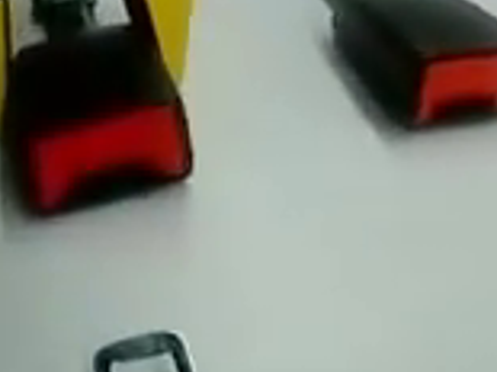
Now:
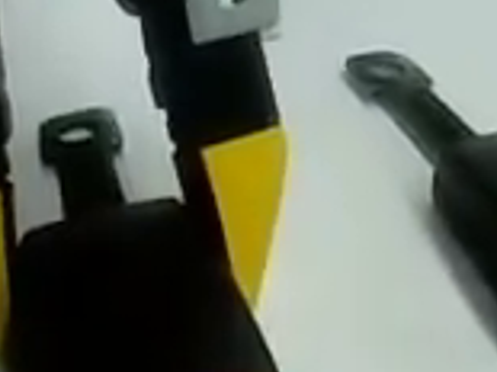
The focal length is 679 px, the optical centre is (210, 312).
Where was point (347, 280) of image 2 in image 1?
[255, 85]
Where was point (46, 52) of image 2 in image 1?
out of view
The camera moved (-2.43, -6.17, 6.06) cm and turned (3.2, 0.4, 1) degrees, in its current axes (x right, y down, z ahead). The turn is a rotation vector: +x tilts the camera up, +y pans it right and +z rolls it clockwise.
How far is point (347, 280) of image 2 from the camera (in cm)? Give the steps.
In image 1: (255, 85)
Lens distortion: too large to triangulate
Depth ≈ 18.4 cm
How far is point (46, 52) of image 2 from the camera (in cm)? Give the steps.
In image 1: out of view, so can't triangulate
Depth ≈ 28.4 cm
